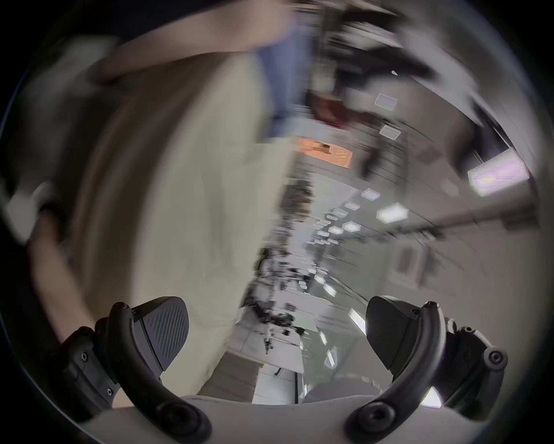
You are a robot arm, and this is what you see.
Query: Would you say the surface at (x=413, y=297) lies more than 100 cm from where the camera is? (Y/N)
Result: Y
